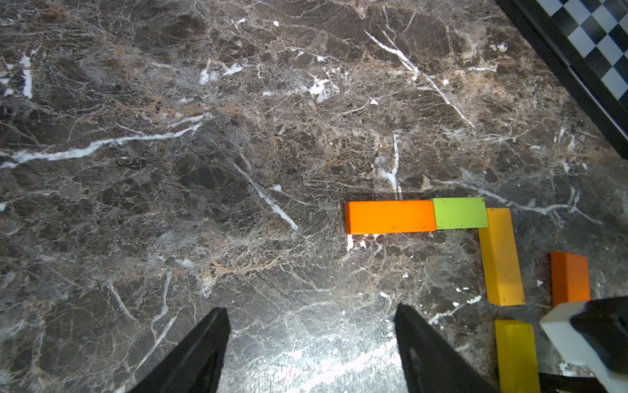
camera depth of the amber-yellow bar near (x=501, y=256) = 223 mm
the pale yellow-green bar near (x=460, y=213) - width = 30 mm
